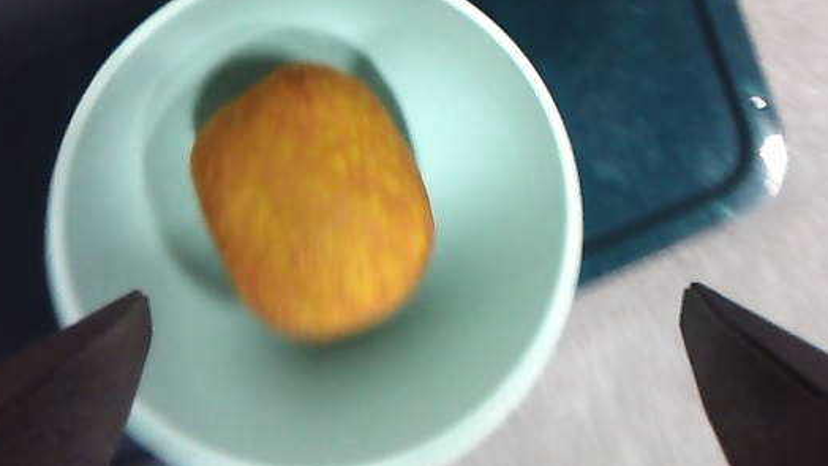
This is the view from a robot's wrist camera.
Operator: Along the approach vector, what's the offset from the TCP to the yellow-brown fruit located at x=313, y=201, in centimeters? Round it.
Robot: 5 centimeters.
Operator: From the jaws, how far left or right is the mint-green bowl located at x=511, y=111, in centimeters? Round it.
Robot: 2 centimeters right.
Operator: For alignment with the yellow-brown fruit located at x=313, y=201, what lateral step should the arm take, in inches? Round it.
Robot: 1 inch left.
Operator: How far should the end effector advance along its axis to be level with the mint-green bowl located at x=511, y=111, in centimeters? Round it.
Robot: 7 centimeters.
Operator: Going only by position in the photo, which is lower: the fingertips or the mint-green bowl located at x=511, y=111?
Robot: In the photo, the fingertips appear lower than the mint-green bowl located at x=511, y=111.
